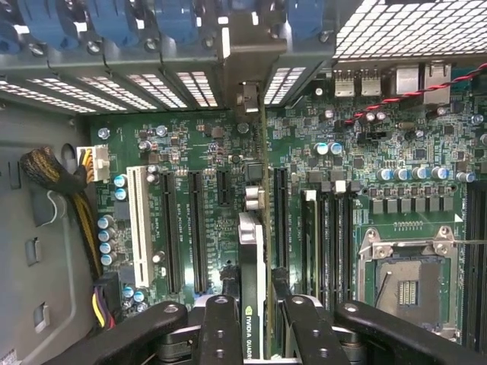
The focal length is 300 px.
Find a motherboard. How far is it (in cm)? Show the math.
Pixel: (364, 204)
Edges: (99, 238), (466, 212)
Apparent size = sqrt((466 - 99)**2 + (238 - 212)**2) = 368 px
Actual size ~ 27.1 cm
Distance = focal length * actual size / apparent size = 300 * 27.1 / 368 = 22.1 cm
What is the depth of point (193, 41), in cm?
10.4
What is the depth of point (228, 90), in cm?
15.6
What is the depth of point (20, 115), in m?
0.156
